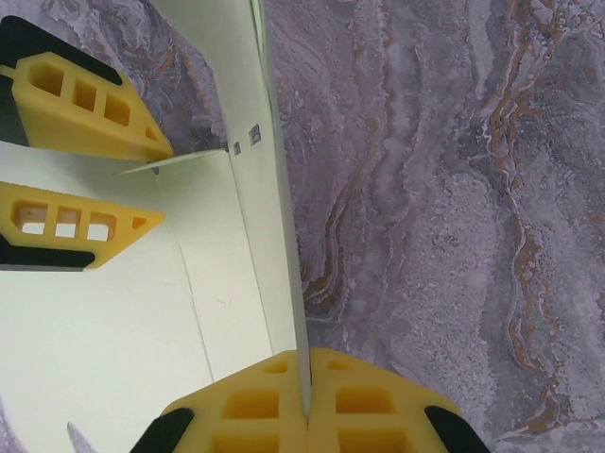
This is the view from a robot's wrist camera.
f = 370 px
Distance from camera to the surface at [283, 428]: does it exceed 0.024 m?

Yep

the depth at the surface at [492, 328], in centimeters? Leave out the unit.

22.4

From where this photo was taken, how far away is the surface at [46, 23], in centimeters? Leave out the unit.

24.9

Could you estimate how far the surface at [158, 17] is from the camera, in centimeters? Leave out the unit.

23.9

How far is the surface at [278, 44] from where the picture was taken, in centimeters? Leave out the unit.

23.0

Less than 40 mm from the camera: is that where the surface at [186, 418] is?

Nope

